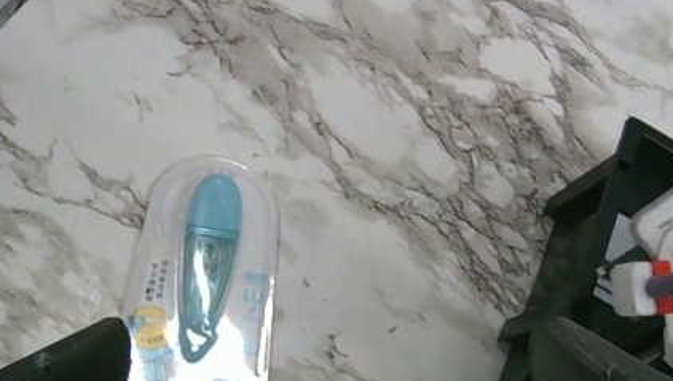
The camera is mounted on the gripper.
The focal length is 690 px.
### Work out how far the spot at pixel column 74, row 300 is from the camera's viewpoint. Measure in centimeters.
35.3

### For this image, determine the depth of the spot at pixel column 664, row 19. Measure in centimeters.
53.0

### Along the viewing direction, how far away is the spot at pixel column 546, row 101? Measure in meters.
0.473

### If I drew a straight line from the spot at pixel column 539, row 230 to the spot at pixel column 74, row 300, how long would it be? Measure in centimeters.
27.7

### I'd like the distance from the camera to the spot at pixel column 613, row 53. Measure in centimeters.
50.5

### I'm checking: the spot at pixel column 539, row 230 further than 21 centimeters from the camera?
Yes.

